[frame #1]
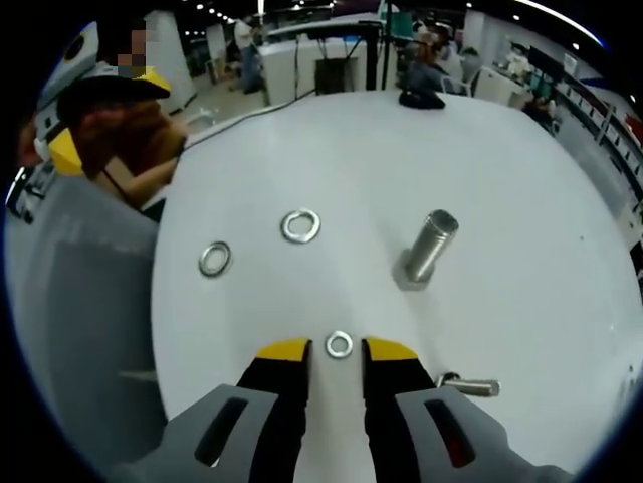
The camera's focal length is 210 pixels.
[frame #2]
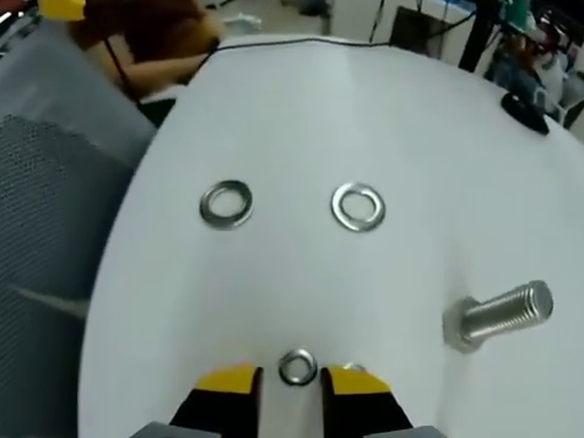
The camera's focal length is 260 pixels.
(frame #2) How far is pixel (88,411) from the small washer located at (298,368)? around 0.140 meters
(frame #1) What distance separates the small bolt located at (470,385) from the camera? around 0.085 meters
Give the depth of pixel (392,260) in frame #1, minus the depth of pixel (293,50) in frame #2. -0.126 meters
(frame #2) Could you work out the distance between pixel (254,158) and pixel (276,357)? around 0.133 meters
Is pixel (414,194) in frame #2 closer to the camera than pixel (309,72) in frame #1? yes
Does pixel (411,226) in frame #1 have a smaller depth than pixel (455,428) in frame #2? no
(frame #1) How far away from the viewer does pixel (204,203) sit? around 0.213 meters
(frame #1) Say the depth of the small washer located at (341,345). around 0.133 meters
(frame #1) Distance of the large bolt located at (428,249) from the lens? around 0.113 meters
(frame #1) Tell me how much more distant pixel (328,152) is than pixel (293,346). around 0.154 meters
